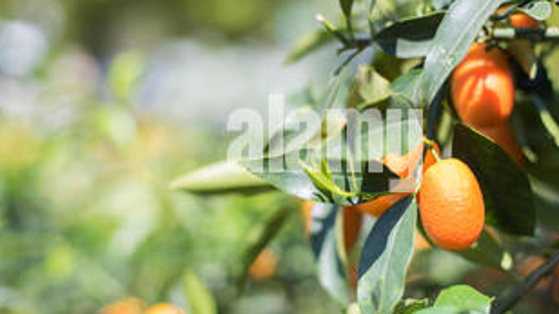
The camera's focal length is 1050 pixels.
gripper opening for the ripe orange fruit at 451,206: 25 millimetres
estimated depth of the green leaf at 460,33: 404 millimetres
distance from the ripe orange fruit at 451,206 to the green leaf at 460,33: 67 millimetres
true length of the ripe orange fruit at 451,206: 35 millimetres
